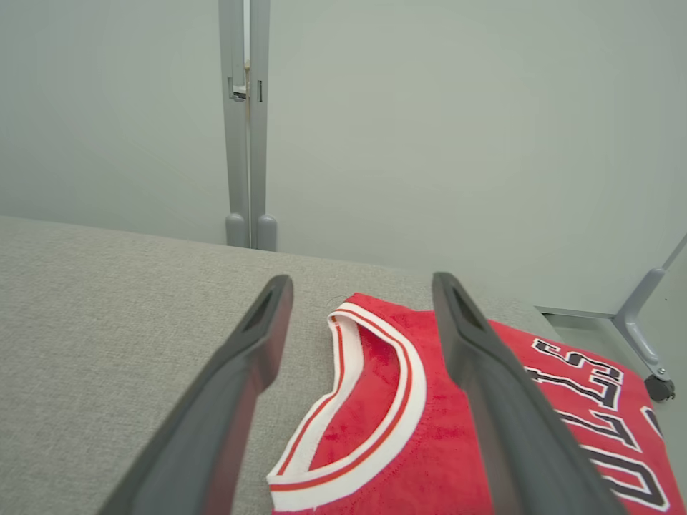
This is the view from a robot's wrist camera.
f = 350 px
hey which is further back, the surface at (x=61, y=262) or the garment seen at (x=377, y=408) The surface at (x=61, y=262)
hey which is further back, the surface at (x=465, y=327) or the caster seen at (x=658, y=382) The caster seen at (x=658, y=382)
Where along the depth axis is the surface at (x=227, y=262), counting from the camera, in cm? ~38.6 cm
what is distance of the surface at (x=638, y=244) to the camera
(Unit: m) ~0.791 m
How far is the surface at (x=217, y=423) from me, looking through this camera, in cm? ~6.5 cm
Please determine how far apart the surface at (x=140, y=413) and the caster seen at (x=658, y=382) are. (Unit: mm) ~1123 mm
